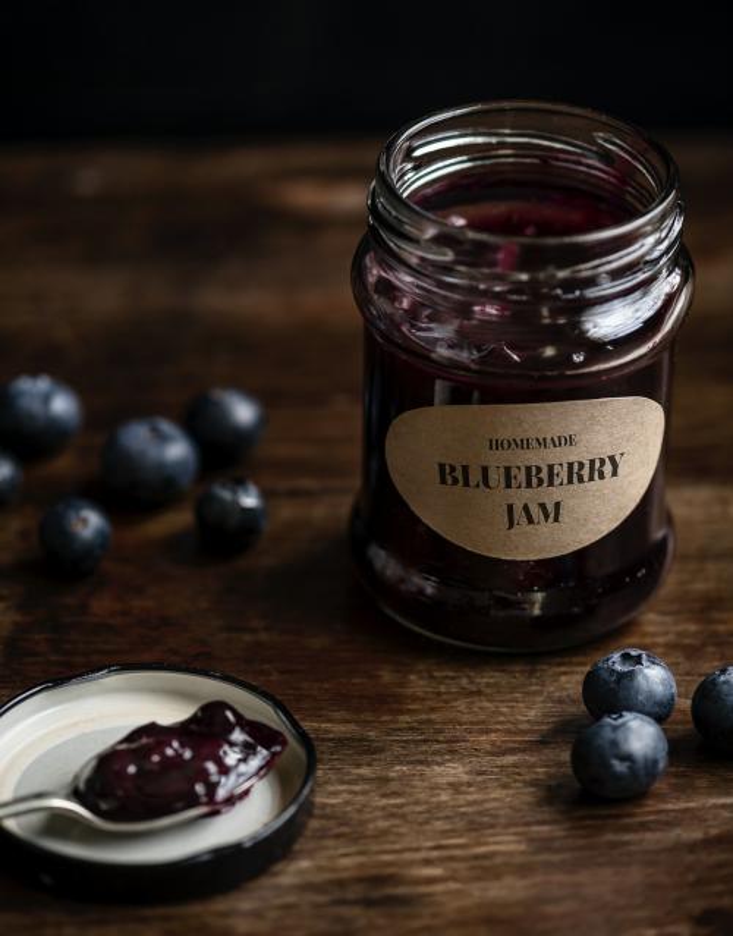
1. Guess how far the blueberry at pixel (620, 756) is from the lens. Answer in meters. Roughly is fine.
0.43
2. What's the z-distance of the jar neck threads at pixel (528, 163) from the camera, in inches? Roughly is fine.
19
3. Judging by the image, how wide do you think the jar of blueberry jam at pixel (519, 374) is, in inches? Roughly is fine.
2
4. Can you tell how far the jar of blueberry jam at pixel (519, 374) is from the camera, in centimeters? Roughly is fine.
43
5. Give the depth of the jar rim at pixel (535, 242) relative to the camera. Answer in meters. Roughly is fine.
0.42
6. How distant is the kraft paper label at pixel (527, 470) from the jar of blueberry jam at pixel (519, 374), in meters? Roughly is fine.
0.02
